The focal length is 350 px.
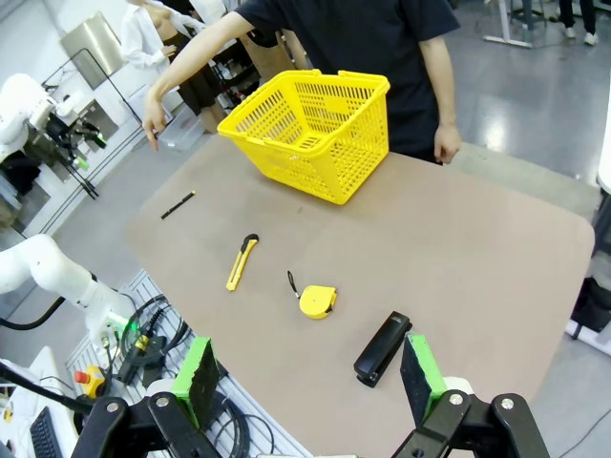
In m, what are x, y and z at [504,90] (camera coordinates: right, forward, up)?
(1.514, 2.163, 1.113)

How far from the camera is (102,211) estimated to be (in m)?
3.264

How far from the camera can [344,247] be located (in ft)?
2.208

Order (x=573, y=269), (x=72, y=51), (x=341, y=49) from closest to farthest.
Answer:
(x=573, y=269) → (x=341, y=49) → (x=72, y=51)

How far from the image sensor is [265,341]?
611 mm

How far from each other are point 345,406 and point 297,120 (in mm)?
733

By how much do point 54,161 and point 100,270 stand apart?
1.742 m

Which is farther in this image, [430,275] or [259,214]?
[259,214]

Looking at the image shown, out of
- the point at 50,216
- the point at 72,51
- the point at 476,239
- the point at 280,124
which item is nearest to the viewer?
the point at 476,239

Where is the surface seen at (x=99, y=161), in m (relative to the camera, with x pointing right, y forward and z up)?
(-2.511, 3.638, 0.911)

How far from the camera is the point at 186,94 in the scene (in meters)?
2.187

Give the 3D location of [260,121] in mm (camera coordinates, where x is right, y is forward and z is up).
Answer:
(-116, 849, 294)

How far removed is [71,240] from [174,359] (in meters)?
3.267

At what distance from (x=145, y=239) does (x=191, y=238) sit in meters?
0.209

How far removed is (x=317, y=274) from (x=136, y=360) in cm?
59.7

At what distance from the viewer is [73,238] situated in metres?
3.214

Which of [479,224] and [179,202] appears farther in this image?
[179,202]

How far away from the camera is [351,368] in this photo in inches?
20.46

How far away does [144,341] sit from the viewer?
89.1 centimetres

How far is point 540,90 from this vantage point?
2.025 m

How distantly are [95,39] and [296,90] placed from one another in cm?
367.7

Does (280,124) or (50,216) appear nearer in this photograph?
(280,124)

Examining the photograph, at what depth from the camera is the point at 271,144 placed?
64.5 cm
